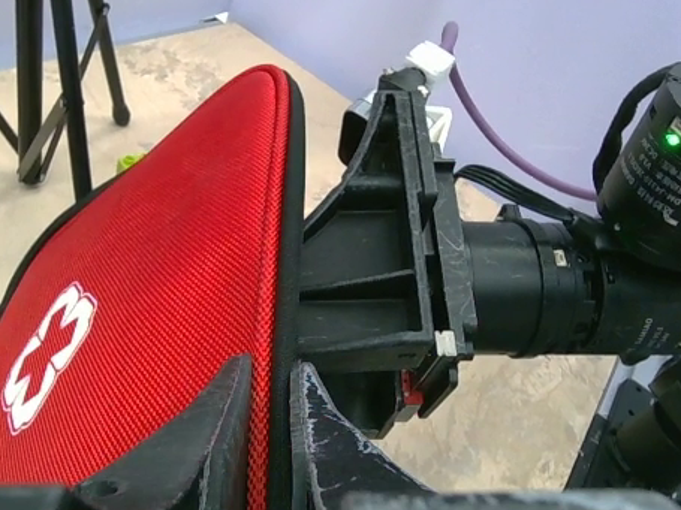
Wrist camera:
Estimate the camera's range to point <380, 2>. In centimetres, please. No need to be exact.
That's 79 cm.
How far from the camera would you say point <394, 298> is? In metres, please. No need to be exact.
It's 0.19 m away.
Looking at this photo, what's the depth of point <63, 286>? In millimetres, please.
Estimated at 242 mm.
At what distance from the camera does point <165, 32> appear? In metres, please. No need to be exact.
Roughly 0.83 m.
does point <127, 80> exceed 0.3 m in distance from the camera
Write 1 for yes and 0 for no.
1
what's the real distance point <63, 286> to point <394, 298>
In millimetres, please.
~145 mm
